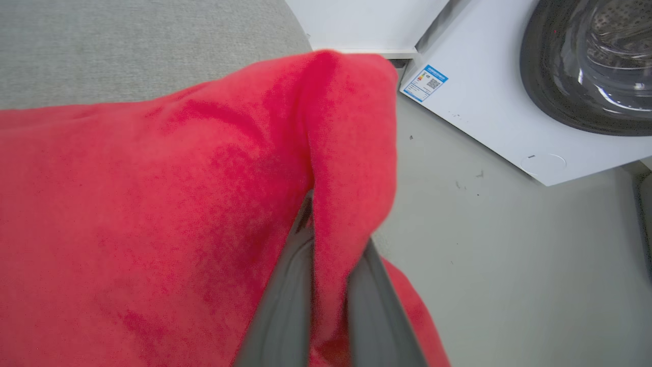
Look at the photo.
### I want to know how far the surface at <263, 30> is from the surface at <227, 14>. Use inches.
~1.3in.

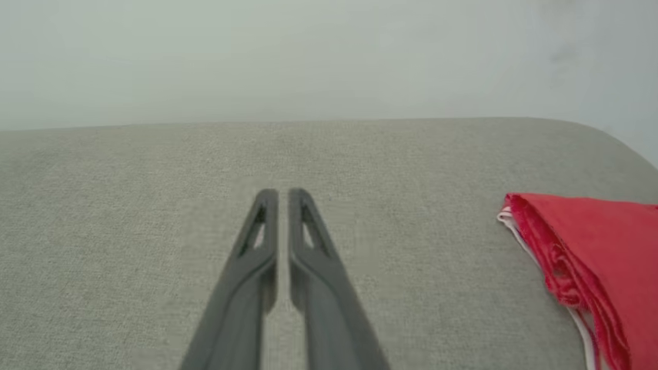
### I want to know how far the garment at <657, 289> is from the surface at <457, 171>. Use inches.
~7.1in.

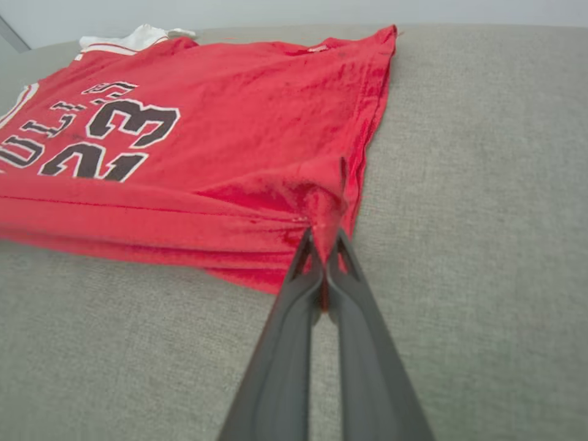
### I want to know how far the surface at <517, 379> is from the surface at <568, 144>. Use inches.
~6.2in.

